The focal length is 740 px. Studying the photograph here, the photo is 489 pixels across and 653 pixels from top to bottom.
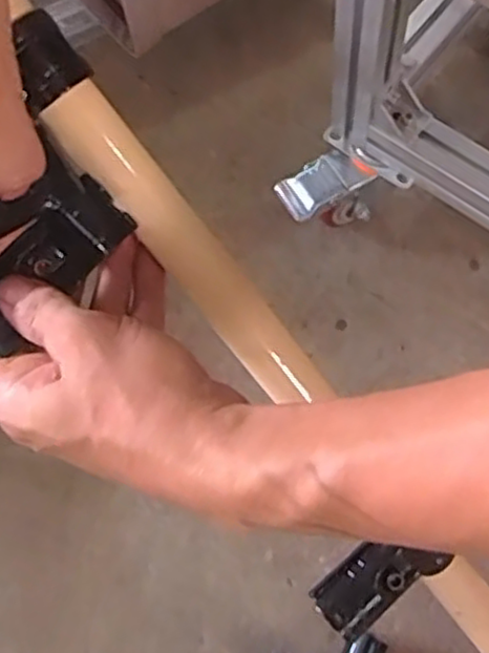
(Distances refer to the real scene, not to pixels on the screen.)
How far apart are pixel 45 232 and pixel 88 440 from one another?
10.8cm

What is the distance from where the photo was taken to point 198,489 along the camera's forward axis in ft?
0.806

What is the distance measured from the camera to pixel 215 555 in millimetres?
654

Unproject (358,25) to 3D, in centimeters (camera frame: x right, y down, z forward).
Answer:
(8.2, -21.7, 52.6)

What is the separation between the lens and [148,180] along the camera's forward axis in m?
0.323

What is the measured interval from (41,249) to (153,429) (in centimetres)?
11.6

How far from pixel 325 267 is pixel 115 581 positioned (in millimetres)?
343

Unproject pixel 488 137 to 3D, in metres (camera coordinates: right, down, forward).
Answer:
(0.258, -0.201, 0.765)

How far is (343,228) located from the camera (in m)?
0.737

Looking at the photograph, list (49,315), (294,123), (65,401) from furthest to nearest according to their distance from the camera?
(294,123)
(49,315)
(65,401)

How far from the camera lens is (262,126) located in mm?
792

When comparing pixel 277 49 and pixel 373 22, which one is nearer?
pixel 373 22

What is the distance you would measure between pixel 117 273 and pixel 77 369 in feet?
0.267

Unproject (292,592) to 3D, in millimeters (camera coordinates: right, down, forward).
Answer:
(42, 230, 652)

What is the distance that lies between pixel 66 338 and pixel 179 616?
436 mm

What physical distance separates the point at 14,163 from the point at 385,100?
1.357 feet

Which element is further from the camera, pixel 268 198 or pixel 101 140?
pixel 268 198

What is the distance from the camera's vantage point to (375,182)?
2.205 feet

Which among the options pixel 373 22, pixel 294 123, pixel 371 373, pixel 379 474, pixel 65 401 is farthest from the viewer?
pixel 294 123

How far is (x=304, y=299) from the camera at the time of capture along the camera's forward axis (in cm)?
71.6

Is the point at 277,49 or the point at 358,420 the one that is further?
the point at 277,49

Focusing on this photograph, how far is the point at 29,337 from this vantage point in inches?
11.90

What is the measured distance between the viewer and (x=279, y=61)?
0.818 m
